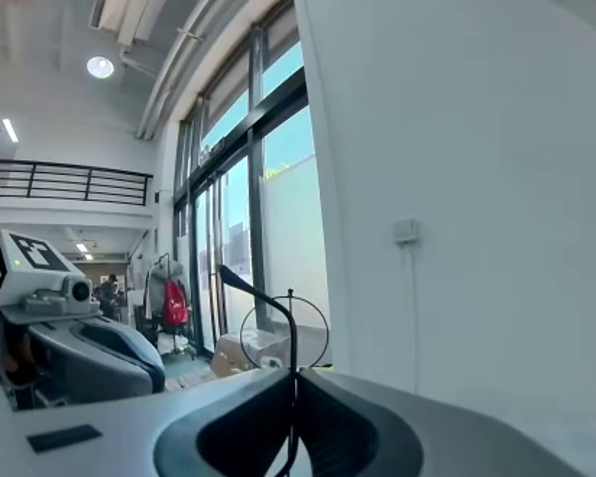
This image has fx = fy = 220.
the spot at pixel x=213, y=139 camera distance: 109in
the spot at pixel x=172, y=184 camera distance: 139in
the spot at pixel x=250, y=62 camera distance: 82in
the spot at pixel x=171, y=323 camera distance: 91in
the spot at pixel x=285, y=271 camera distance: 64in
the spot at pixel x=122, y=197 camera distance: 139in
